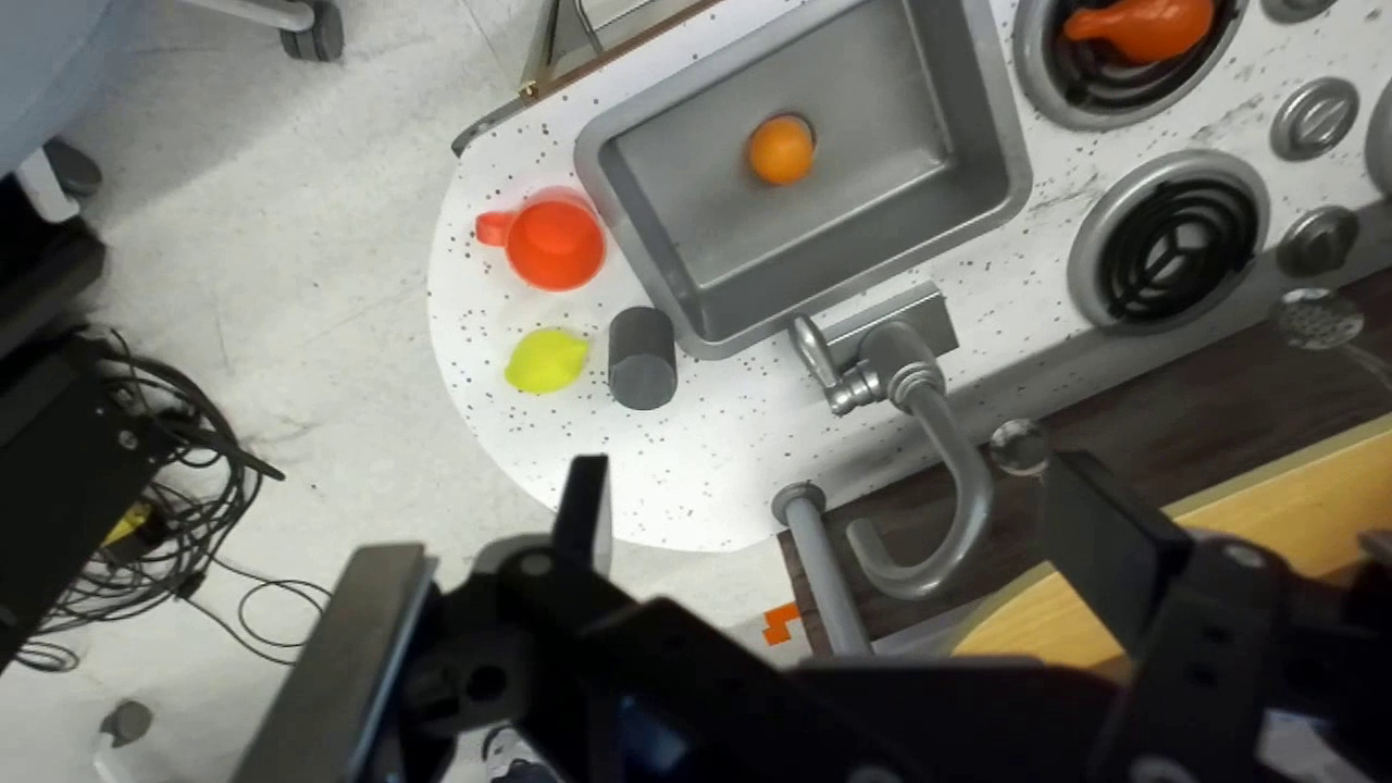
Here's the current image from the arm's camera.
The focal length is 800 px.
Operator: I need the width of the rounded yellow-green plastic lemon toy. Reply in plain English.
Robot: About 4.7 cm across.
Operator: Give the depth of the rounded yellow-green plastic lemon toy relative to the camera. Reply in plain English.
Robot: I'd estimate 52.2 cm.
